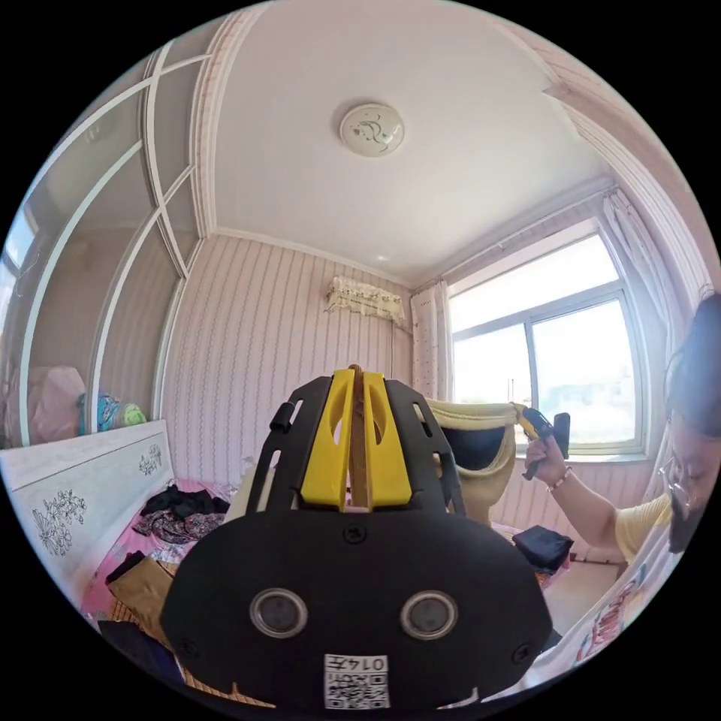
Operator: Along the viewing direction, how far away is the spot at pixel column 321, row 263? Roughly is fine. Reply in plain English.
Robot: Along the camera's viewing axis, the spot at pixel column 321, row 263 is 8 feet out.
Operator: Which of the two, the spot at pixel column 429, row 338 or the spot at pixel column 270, row 408, is further from the camera? Reply in plain English.
Robot: Between the spot at pixel column 429, row 338 and the spot at pixel column 270, row 408, the more distant from the lens is the spot at pixel column 429, row 338.
Operator: Is it the spot at pixel column 195, row 489 or the spot at pixel column 455, row 301 that's farther from the camera? Reply in plain English.
Robot: As for the spot at pixel column 195, row 489 and the spot at pixel column 455, row 301, the farther away is the spot at pixel column 455, row 301.
Operator: If I'm looking through this camera, how far away is the spot at pixel column 290, row 252? Roughly is fine. Reply in plain English.
Robot: Looking through the camera, the spot at pixel column 290, row 252 is about 7 feet away.
Operator: what is distance of the spot at pixel column 447, row 239 to the camera
Roughly is fine. Reply in plain English.
Robot: The spot at pixel column 447, row 239 is at a depth of 7 feet.
Operator: How far does the spot at pixel column 321, row 263 sit from the spot at pixel column 270, row 408? Roughly is fine. Reply in plain English.
Robot: distance from the spot at pixel column 270, row 408 to the spot at pixel column 321, row 263 is roughly 6 feet
